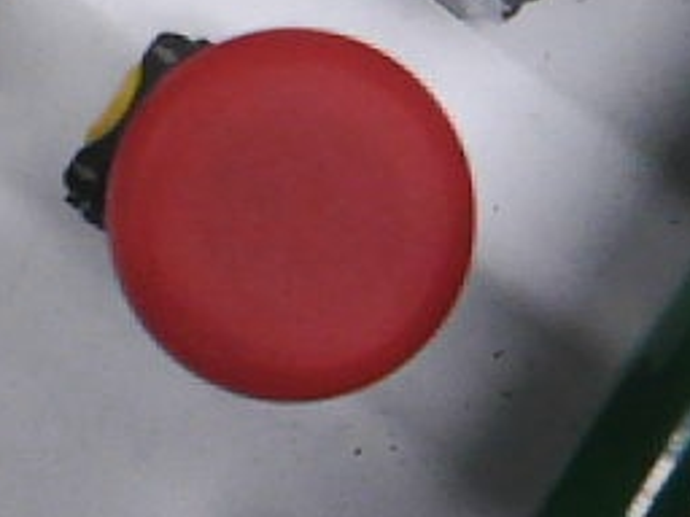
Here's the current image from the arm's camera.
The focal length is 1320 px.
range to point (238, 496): 21.2 cm
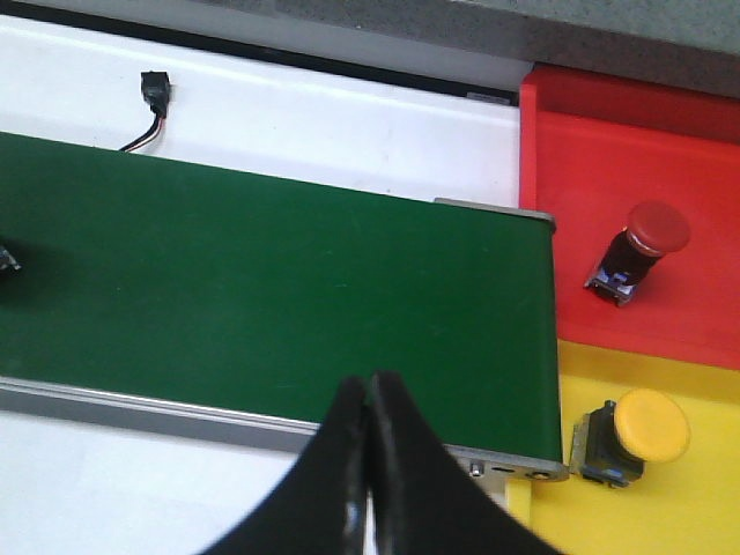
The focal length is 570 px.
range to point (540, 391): 31.0 cm
